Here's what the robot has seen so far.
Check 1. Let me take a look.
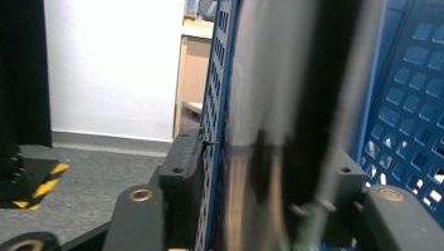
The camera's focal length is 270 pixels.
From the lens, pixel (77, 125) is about one hundred forty-seven centimetres away.
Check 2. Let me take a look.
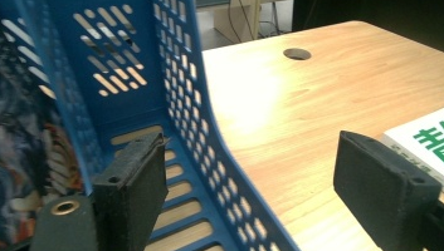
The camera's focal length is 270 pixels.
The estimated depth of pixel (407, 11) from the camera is one hundred thirty centimetres.
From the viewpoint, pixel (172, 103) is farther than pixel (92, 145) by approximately five centimetres.
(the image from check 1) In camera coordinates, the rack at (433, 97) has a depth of twenty-one centimetres.
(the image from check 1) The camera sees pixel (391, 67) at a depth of twenty-five centimetres.
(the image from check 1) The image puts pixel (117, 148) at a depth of one hundred fifty-four centimetres.
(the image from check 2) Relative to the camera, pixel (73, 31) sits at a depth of twenty-four centimetres.
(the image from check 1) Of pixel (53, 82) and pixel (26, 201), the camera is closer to pixel (26, 201).
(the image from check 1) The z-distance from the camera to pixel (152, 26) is one hundred thirty-two centimetres.
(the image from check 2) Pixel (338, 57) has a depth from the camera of forty-nine centimetres.
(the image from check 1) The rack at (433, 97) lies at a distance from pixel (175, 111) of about one hundred thirty-eight centimetres.
